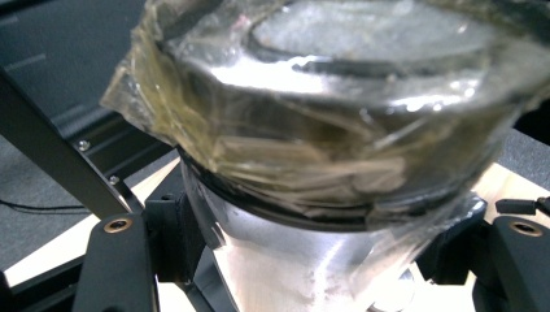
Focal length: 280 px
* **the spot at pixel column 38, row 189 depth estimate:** 1169 mm
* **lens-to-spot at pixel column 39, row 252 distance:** 388 mm
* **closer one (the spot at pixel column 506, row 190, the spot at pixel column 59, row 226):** the spot at pixel column 506, row 190
